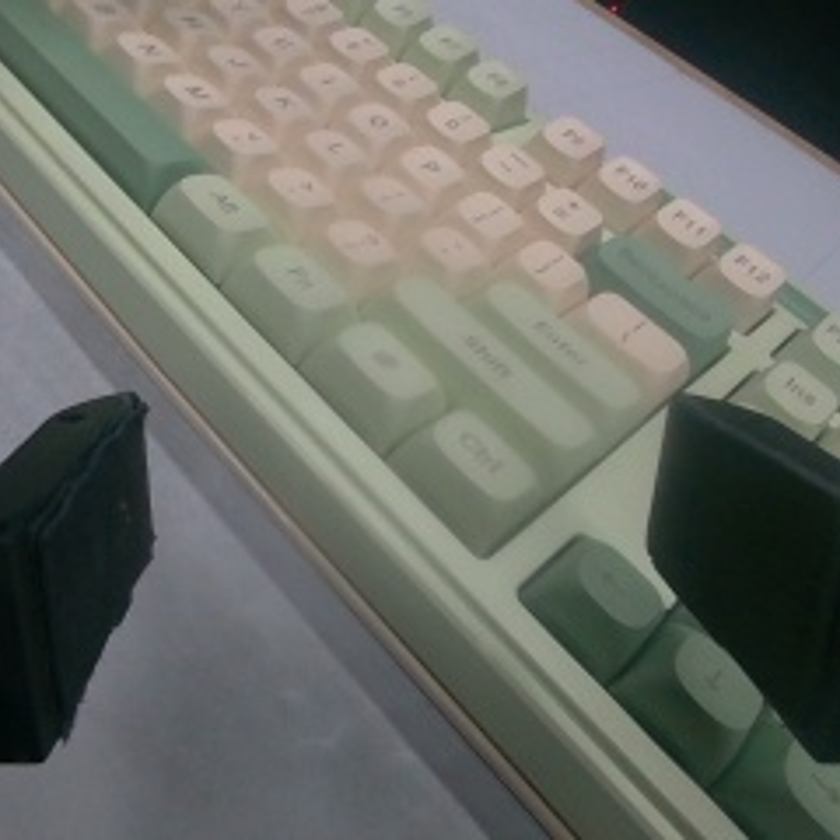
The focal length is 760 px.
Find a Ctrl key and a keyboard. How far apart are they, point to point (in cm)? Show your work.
Ctrl key: pixel (460, 463), depth ≈ 12.3 cm
Keyboard: pixel (421, 288), depth ≈ 14.6 cm
Offset across the image ≈ 3.3 cm
Depth offset = 14.6 - 12.3 = 2.3 cm
Total distance = √(offset across the image² + depth offset²) = √(3.3² + 2.3²) = 4.0 cm
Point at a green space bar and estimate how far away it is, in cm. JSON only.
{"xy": [113, 124], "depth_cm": 15.4}
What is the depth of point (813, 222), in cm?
32.0
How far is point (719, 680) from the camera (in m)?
0.11
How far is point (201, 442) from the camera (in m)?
0.14
